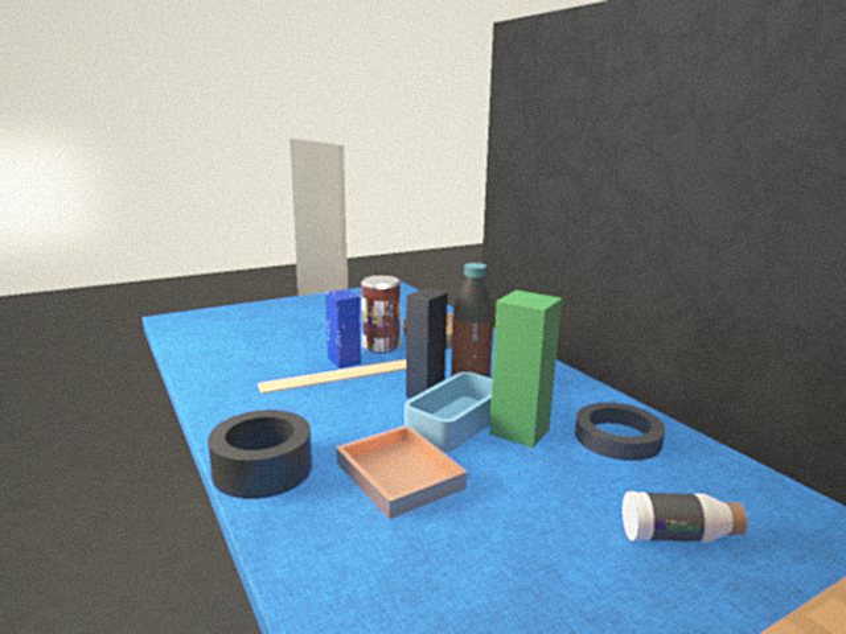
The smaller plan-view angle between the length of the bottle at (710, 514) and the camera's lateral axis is 1°.
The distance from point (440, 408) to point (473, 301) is 15.5 cm.
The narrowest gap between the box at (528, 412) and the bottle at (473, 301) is 7.4 cm.
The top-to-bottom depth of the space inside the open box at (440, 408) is 3.6 cm.
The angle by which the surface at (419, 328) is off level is 90°.
